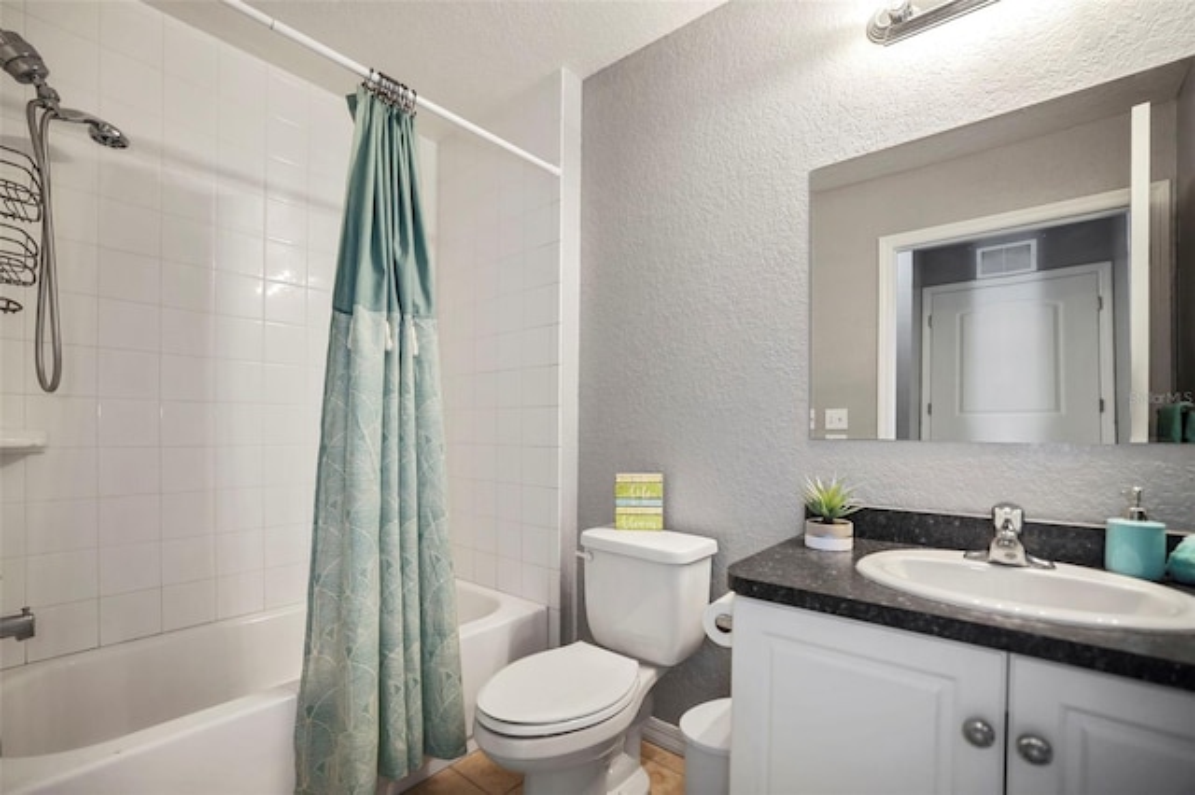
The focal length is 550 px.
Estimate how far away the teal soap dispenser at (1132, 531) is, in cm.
106.0
